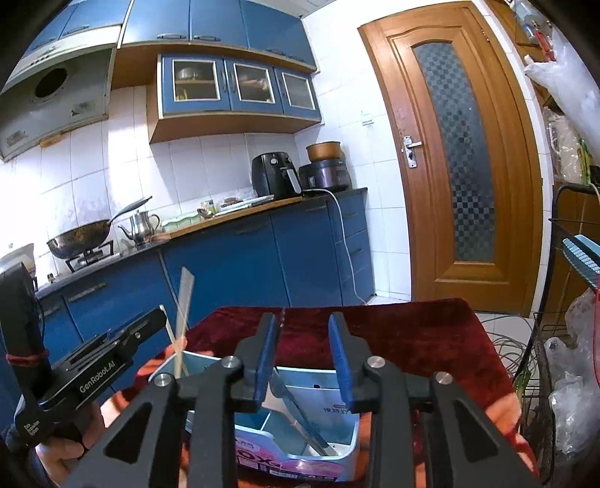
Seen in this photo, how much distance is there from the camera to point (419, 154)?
1013 mm

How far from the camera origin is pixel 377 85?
3.429 feet

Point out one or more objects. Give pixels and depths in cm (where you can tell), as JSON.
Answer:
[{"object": "chopsticks", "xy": [184, 319]}, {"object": "metal fork", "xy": [300, 409], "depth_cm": 17.6}, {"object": "wok", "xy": [80, 233]}, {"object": "wire rack", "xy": [542, 313]}]

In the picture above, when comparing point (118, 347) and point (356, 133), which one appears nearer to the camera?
point (118, 347)

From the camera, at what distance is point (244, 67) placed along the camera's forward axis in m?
0.934

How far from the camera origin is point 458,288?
3.615 ft

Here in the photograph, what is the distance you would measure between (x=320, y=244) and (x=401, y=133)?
77.1 centimetres

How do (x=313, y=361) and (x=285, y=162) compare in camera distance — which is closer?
(x=313, y=361)

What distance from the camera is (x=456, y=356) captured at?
238mm

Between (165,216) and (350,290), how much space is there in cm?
115.8

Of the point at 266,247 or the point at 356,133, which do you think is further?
the point at 356,133

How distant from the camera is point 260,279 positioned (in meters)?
0.920

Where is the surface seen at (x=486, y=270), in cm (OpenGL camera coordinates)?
(103.3, -5.3, -97.1)

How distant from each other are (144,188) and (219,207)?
17.35 inches

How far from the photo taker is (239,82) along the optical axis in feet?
3.073

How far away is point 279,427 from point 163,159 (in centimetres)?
131.5

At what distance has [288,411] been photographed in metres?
0.158

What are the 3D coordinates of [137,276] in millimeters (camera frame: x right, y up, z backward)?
(-509, -50, -586)
